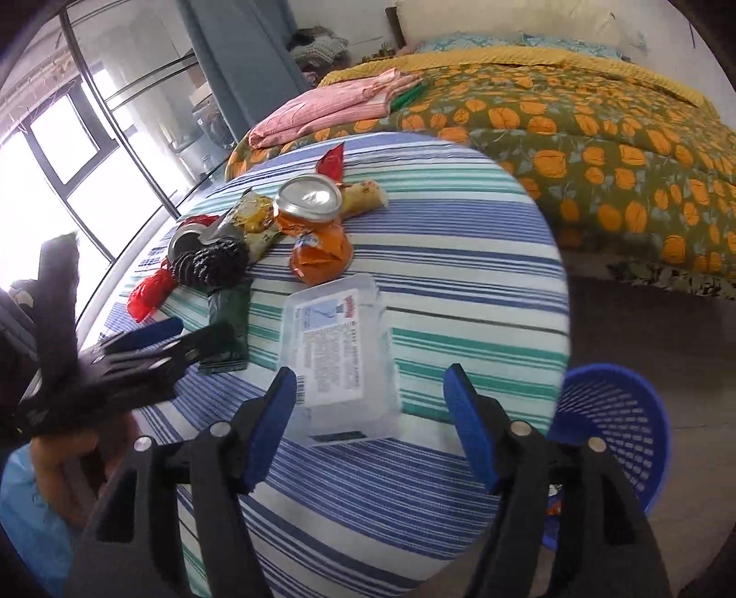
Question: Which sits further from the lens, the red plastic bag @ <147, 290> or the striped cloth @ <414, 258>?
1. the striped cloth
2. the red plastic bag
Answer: 2

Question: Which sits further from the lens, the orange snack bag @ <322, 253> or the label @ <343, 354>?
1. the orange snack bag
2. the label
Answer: 1

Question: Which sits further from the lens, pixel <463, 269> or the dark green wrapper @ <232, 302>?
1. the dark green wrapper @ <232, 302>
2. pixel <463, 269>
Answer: 1

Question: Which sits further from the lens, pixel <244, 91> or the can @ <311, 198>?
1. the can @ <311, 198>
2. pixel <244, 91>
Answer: 2

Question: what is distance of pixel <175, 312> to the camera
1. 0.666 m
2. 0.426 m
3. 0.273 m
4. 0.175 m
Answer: 3

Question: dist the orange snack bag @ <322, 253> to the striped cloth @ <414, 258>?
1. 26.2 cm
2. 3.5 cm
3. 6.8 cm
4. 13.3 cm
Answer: 3

